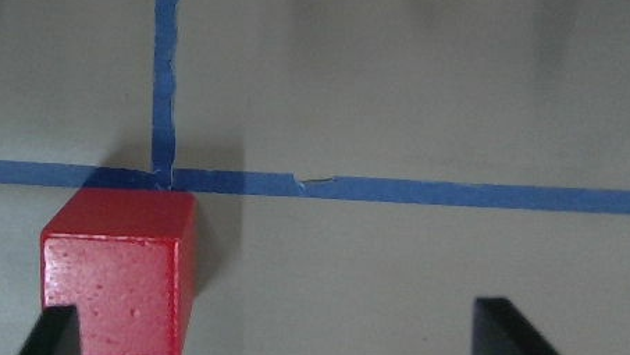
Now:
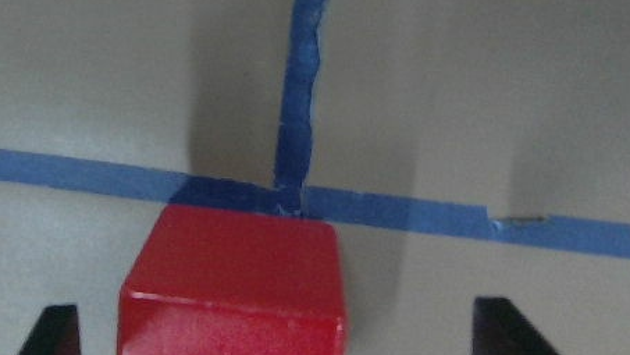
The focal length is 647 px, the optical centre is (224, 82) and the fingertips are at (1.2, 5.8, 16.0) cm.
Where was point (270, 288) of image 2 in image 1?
[137, 227]
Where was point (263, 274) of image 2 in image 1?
[135, 219]
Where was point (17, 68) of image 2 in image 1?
out of view
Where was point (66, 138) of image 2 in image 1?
[8, 147]
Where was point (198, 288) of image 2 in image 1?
[89, 230]
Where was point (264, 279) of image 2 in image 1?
[135, 221]
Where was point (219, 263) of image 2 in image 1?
[107, 215]
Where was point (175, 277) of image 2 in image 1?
[76, 225]
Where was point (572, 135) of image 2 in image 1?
[343, 122]
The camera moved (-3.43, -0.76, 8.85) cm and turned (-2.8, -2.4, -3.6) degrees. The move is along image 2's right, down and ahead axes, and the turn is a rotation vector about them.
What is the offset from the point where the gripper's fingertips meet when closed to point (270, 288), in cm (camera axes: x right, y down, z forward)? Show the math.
Match in image 1: (137, 227)
Lens distortion: small
With the camera's turn undone = (137, 227) rotated by (2.8, 2.4, 3.6) degrees = (157, 189)
Disparity in x = 157 − 270 = -113 px
Pixels from centre = 157 − 224 = -67 px
Depth = (focal length × move right − pixels from centre × move ahead) ÷ disparity = (647 × (-3.43) − (-67) × 8.85) ÷ (-113) = (-2219.21 − (-592.95)) ÷ (-113) = -1626.26 ÷ (-113) = 14.4 cm
Right of the camera = (x − centre x) × depth ÷ focal length = (270 − 224) × 14.4 ÷ 647 = 1.0 cm
Down from the camera = (y − centre y) × depth ÷ focal length = (288 − 82) × 14.4 ÷ 647 = 4.6 cm
From the fingertips = (right, down, depth) − fingertips = (1.0, 4.6, 14.4) − (1.2, 5.8, 16.0) = (-0.2, -1.2, -1.6) cm
Would closing now pinch that exact spot? maybe
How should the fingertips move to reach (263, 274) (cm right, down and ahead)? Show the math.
Match in image 1: (135, 219)
Lens distortion: small
With the camera's turn undone = (135, 219) rotated by (2.8, 2.4, 3.6) degrees = (156, 181)
Disparity in x = 156 − 263 = -107 px
Pixels from centre = 156 − 224 = -68 px
Depth = (focal length × move right − pixels from centre × move ahead) ÷ disparity = (647 × (-3.43) − (-68) × 8.85) ÷ (-107) = (-2219.21 − (-601.8)) ÷ (-107) = -1617.41 ÷ (-107) = 15.1 cm
Right of the camera = (x − centre x) × depth ÷ focal length = (263 − 224) × 15.1 ÷ 647 = 0.9 cm
Down from the camera = (y − centre y) × depth ÷ focal length = (274 − 82) × 15.1 ÷ 647 = 4.5 cm
From the fingertips = (right, down, depth) − fingertips = (0.9, 4.5, 15.1) − (1.2, 5.8, 16.0) = (-0.3, -1.3, -0.9) cm
Would closing now pinch that exact spot? maybe
